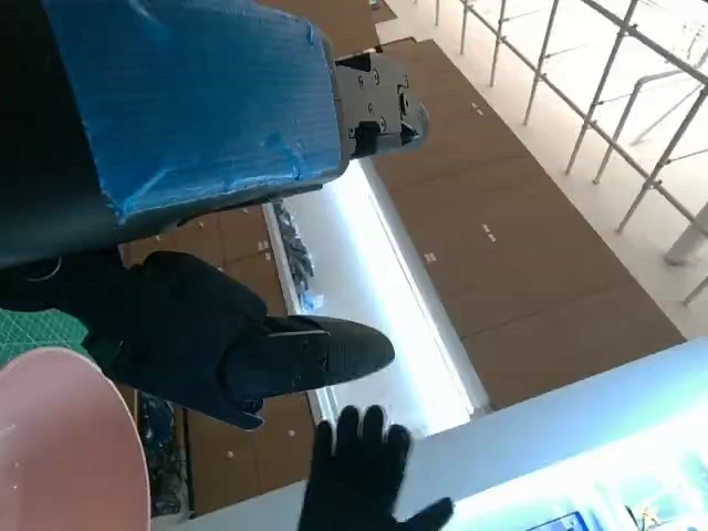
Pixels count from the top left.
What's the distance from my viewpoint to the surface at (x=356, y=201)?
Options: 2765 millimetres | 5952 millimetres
2765 millimetres
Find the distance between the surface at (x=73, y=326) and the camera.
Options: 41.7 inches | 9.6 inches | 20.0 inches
20.0 inches
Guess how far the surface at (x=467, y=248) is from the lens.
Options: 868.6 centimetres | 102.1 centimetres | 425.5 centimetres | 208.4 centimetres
208.4 centimetres
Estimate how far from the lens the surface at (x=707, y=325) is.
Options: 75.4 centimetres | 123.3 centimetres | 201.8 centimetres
201.8 centimetres
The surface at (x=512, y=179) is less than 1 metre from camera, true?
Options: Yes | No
No
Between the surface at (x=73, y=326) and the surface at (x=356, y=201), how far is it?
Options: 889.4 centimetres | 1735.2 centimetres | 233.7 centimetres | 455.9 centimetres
233.7 centimetres
